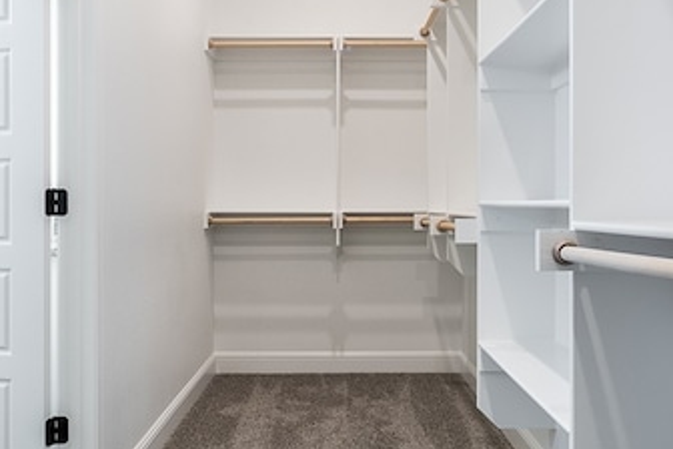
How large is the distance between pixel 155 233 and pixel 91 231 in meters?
0.68

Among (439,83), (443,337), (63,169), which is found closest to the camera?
(63,169)

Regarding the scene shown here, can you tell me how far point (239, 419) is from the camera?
3206 mm

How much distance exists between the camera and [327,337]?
407cm

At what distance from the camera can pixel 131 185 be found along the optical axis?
93.6 inches

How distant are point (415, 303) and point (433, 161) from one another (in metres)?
0.90

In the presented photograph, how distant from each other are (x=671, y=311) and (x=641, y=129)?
37cm

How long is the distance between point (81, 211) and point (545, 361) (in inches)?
53.7

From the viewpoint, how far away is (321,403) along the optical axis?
11.3 ft

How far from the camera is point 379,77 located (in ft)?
12.9

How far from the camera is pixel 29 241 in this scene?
2.08m

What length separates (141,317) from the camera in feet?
8.38

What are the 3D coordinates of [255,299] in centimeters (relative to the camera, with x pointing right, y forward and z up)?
(-46, 405, -41)

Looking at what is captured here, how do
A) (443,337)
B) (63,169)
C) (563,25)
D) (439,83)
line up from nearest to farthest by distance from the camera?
(563,25)
(63,169)
(439,83)
(443,337)

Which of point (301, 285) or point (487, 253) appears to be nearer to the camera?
point (487, 253)

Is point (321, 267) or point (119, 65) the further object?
point (321, 267)

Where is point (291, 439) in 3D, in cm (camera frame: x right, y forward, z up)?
(-18, 293, -85)

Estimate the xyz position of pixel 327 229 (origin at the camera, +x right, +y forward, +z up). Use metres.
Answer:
(-0.05, 4.02, -0.02)

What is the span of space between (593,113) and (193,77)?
2.48m

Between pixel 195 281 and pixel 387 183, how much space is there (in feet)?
3.98

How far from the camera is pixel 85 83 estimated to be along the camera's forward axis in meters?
2.01

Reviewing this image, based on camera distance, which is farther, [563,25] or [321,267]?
[321,267]

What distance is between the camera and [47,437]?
2093 millimetres
